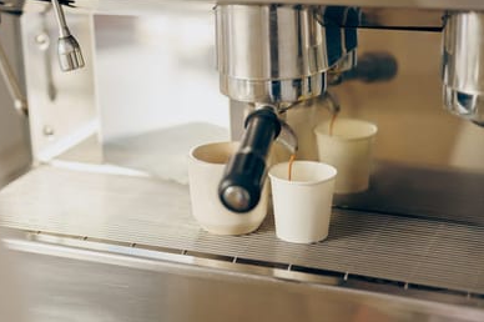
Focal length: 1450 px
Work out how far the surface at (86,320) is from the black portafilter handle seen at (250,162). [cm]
Close to 30.5 cm.

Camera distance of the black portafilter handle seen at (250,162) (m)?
Maybe 1.312 m.

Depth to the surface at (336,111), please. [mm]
Close to 1609 mm.

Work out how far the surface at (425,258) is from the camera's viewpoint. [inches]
57.0 in from the camera.

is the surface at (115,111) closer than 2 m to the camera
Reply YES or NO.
YES

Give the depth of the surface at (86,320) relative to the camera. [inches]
Looks like 59.7 in.

